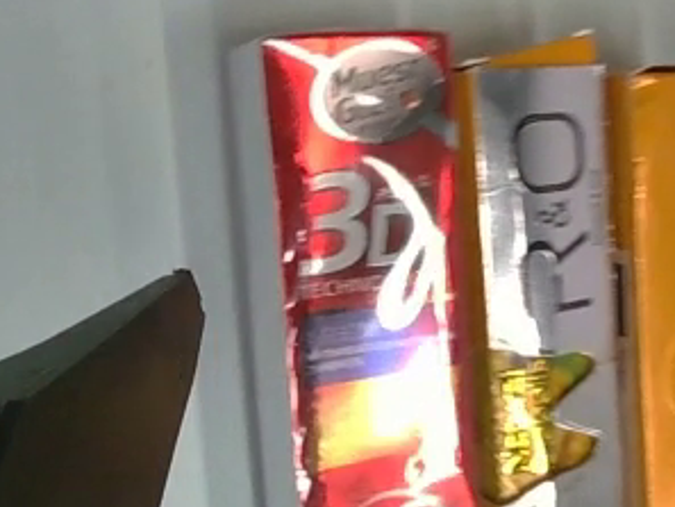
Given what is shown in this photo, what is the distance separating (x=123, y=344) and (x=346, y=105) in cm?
13.0

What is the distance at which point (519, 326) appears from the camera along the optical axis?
263 mm

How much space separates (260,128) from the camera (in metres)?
0.241

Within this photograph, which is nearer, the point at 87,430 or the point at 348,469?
the point at 87,430

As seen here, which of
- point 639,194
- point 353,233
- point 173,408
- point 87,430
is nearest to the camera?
point 87,430

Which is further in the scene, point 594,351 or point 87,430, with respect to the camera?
point 594,351

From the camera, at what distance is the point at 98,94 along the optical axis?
0.257 m

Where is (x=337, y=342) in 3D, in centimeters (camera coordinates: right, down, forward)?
(0.1, 2.4, 24.6)

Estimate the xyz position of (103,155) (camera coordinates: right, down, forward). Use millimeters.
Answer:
(-65, -28, 260)

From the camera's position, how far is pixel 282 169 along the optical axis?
0.776 feet

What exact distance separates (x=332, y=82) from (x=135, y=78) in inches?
2.38

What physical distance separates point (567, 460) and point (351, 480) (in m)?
0.070

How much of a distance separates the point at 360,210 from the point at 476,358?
0.195 feet

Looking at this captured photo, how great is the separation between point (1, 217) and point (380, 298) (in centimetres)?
10.5

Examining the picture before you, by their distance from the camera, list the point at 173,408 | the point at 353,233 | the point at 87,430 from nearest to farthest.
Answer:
1. the point at 87,430
2. the point at 173,408
3. the point at 353,233

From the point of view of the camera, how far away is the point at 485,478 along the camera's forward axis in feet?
0.891

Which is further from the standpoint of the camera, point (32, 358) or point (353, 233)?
point (353, 233)

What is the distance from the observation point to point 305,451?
24.8cm

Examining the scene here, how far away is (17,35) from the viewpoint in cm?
24.8

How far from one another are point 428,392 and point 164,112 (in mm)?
111

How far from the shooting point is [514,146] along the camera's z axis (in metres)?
0.255

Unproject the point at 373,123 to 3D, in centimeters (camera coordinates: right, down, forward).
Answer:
(1.0, -3.5, 24.2)

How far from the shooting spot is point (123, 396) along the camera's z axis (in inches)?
4.90
